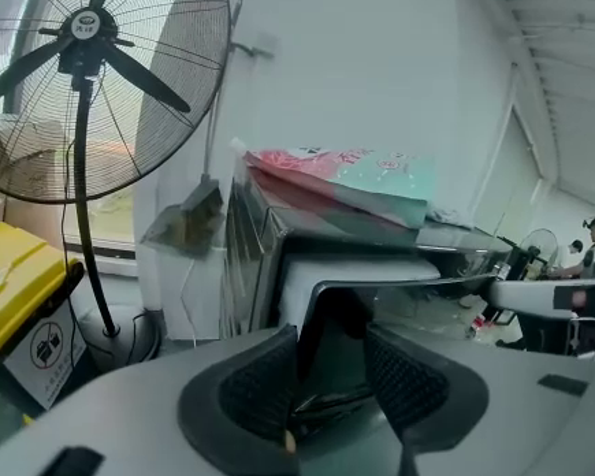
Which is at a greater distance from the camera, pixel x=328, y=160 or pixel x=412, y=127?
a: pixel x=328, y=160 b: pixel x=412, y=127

b

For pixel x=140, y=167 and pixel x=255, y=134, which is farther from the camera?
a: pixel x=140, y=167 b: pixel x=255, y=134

b

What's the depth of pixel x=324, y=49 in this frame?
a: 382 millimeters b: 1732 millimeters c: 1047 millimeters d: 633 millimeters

d

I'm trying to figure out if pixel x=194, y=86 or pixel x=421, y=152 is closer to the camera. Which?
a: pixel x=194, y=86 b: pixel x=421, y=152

a

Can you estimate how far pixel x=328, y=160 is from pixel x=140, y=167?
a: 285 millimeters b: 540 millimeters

b

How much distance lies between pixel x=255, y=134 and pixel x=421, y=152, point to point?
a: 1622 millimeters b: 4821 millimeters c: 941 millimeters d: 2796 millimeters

c

